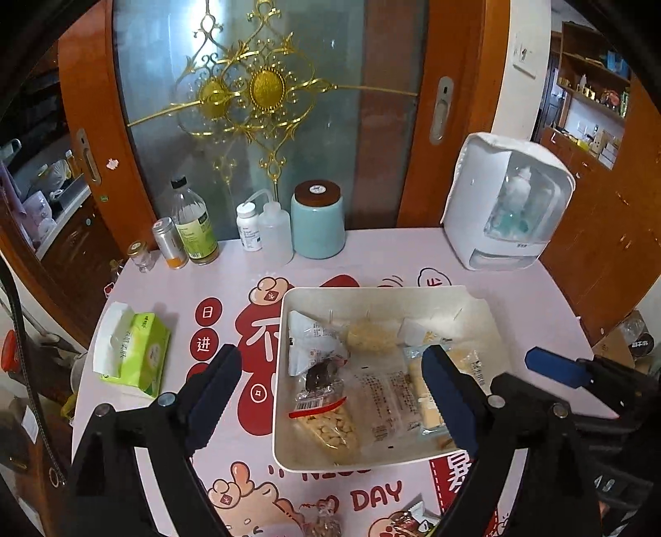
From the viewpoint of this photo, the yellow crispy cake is 358 mm away.
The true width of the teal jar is 101 mm.
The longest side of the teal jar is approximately 161 mm.
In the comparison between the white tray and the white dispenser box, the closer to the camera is the white tray.
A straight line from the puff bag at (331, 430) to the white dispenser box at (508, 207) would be 510 mm long.
